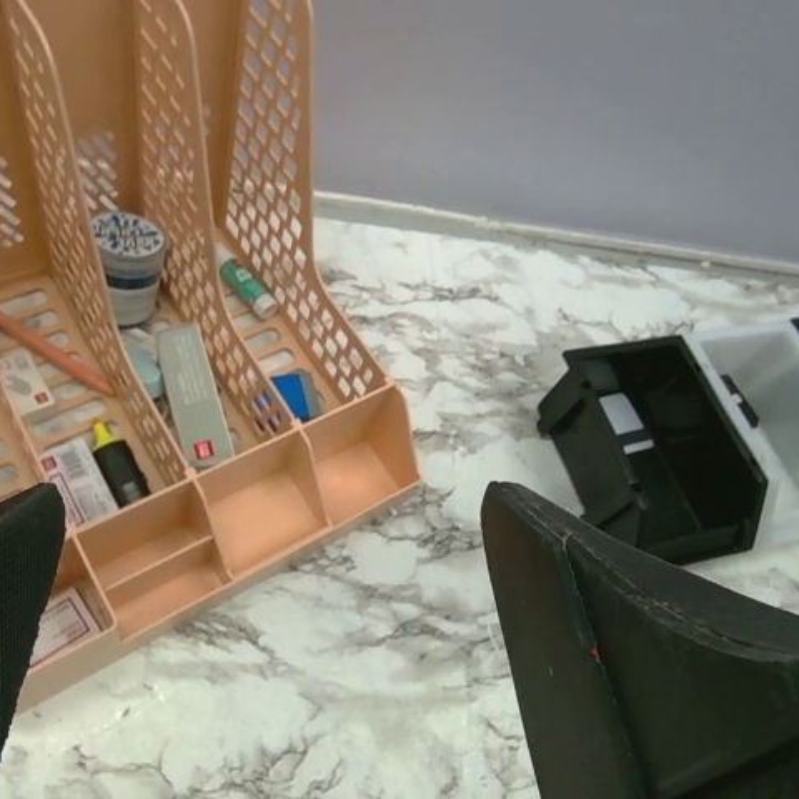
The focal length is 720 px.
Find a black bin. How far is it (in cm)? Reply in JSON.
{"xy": [666, 475], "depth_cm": 62.9}
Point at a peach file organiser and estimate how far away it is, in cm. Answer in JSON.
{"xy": [64, 137], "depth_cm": 39.7}
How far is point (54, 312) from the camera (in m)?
0.590
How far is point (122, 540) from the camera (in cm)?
46.3
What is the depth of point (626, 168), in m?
0.702
